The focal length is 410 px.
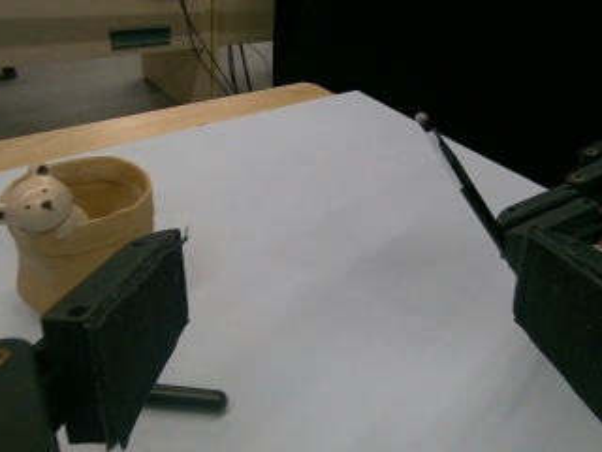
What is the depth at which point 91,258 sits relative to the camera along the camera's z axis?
0.750 ft

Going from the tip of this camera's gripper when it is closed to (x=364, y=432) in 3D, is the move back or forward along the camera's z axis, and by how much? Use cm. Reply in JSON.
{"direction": "forward", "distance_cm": 11.5}

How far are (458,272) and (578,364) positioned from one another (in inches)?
11.03

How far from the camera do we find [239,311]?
11.09 inches

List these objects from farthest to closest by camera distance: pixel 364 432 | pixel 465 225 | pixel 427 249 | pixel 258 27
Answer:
pixel 258 27 → pixel 465 225 → pixel 427 249 → pixel 364 432

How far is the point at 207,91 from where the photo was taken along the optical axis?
5.586 feet

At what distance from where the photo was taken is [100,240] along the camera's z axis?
0.226 metres

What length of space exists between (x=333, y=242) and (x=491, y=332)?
0.141 metres

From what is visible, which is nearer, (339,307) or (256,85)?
(339,307)

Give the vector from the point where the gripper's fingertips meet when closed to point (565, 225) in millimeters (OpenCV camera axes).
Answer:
(103, -8, 61)

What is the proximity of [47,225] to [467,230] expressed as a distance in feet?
1.129

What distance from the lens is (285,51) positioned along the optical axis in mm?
1482

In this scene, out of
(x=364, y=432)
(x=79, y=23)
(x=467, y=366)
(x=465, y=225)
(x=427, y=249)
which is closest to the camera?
(x=364, y=432)

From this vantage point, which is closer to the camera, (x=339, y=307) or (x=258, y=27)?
(x=339, y=307)

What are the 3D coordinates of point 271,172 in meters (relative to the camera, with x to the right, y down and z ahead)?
(-0.030, -0.055, 0.424)

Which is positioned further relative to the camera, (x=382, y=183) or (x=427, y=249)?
(x=382, y=183)

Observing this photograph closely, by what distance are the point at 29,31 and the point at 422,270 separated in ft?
4.512

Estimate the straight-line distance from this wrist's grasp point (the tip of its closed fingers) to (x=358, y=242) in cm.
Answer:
24.6

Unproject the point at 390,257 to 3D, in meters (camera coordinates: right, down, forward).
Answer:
(0.076, 0.027, 0.348)

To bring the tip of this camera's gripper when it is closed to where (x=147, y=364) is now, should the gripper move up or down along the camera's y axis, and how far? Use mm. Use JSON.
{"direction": "down", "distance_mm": 19}

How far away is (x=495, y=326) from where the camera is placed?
303mm

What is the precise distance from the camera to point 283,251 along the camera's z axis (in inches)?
13.17

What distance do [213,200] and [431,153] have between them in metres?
0.288

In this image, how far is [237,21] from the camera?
1.616m

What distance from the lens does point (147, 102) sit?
1.850m

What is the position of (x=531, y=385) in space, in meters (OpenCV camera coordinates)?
(0.154, 0.106, 0.267)

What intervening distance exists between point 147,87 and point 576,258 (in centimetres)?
216.7
